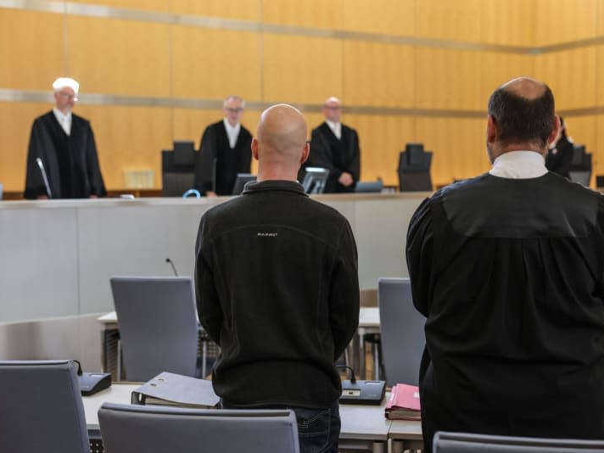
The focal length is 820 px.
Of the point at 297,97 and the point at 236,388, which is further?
the point at 297,97

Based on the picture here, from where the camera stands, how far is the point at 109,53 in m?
8.99

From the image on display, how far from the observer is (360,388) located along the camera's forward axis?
8.00 feet

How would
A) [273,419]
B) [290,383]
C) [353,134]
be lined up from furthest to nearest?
[353,134]
[290,383]
[273,419]

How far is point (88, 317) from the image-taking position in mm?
5387

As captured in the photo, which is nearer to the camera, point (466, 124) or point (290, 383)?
point (290, 383)

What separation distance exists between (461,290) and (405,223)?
504cm

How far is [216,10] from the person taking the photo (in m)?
9.68

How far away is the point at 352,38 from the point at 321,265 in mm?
9210

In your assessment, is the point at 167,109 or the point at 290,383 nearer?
the point at 290,383

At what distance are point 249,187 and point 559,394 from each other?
82 centimetres

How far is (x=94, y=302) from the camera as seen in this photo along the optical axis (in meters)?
5.42

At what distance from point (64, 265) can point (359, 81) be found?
6.35 meters

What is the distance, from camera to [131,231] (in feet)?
18.1

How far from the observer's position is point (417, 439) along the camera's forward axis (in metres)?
2.05

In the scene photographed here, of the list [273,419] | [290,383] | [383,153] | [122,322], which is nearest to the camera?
[273,419]

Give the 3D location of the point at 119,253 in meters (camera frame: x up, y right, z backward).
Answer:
(-0.18, -1.21, -5.47)

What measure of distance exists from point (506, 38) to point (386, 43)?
2.08 metres

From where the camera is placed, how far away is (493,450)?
129 cm

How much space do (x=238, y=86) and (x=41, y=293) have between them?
5.18m

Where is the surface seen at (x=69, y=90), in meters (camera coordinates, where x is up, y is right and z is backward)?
(1.11, -1.90, -6.70)

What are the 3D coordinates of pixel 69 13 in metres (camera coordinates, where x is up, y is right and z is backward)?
(2.25, -2.46, -8.71)

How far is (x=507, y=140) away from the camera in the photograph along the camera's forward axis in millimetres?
1725
